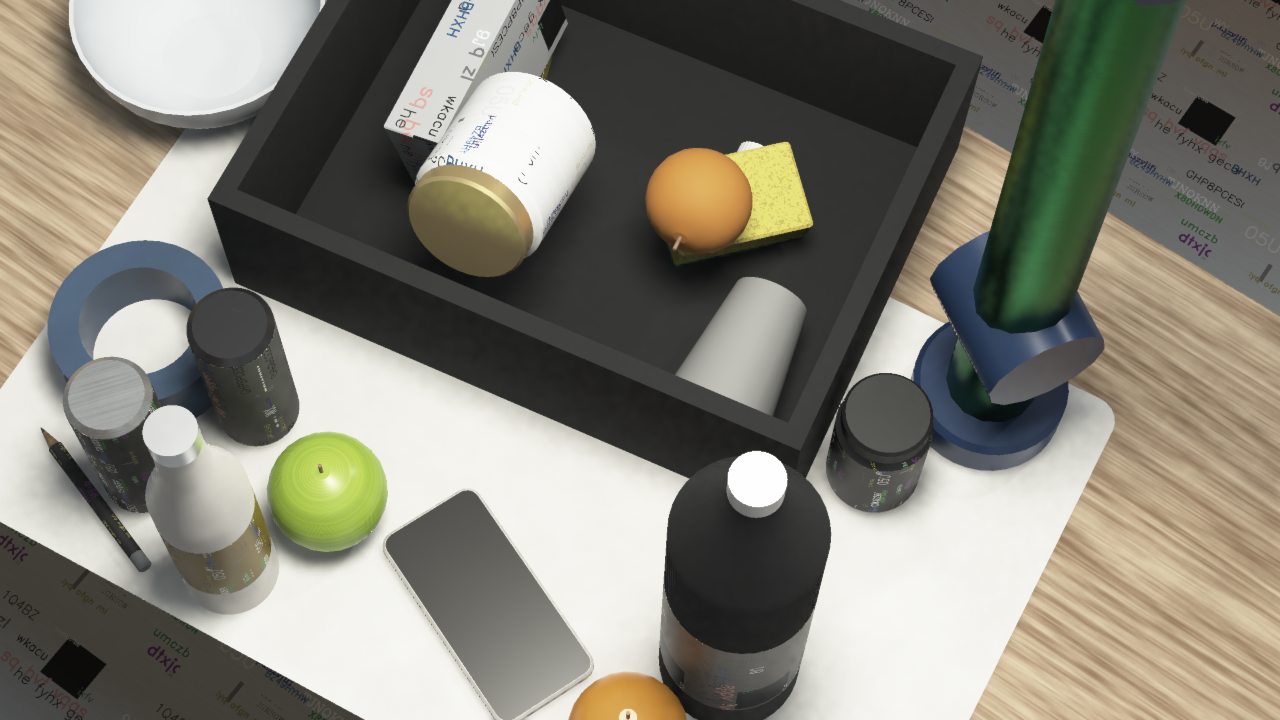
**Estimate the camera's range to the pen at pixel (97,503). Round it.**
about 5 feet

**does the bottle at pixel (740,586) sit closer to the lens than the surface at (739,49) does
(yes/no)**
yes

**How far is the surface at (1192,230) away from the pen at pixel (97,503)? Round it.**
about 4 feet

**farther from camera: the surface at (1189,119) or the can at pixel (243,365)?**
the surface at (1189,119)

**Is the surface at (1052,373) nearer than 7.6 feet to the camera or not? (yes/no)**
yes

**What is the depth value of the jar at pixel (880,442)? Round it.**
about 5 feet

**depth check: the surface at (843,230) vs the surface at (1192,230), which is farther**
the surface at (1192,230)

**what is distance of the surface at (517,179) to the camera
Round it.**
about 5 feet

